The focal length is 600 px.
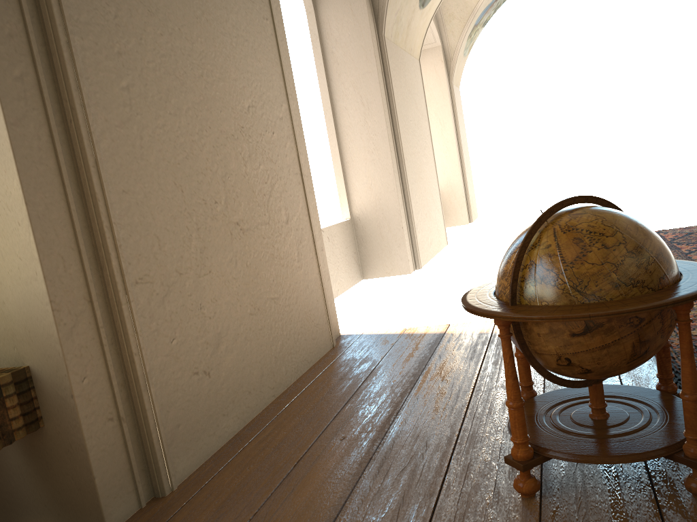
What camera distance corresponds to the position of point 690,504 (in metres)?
2.76

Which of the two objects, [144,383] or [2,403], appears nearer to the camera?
[2,403]

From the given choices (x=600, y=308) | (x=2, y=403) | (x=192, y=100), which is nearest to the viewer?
(x=600, y=308)

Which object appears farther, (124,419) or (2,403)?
(124,419)

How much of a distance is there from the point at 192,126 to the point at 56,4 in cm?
131

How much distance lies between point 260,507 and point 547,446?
1.63m

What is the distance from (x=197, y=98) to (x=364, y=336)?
131 inches

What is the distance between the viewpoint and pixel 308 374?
5.80 m

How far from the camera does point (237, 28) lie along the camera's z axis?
5.43 metres

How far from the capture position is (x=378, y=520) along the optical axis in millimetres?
3085

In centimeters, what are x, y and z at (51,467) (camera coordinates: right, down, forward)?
(-170, 111, 345)

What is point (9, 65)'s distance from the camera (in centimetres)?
316

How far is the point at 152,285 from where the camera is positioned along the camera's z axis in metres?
3.90

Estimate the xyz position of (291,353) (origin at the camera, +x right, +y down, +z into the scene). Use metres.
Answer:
(-0.53, 0.75, 5.68)

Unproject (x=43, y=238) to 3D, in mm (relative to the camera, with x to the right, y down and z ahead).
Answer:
(-1633, -183, 3236)

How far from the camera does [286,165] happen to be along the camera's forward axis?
6.08 meters

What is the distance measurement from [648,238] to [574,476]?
1.29 metres

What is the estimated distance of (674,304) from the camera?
8.43 feet

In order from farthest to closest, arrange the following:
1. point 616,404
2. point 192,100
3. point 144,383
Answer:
point 192,100 > point 144,383 > point 616,404

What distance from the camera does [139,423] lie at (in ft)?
12.2

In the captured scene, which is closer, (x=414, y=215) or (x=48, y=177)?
(x=48, y=177)

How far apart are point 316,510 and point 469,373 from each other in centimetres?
215

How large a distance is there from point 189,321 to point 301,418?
1.19 meters
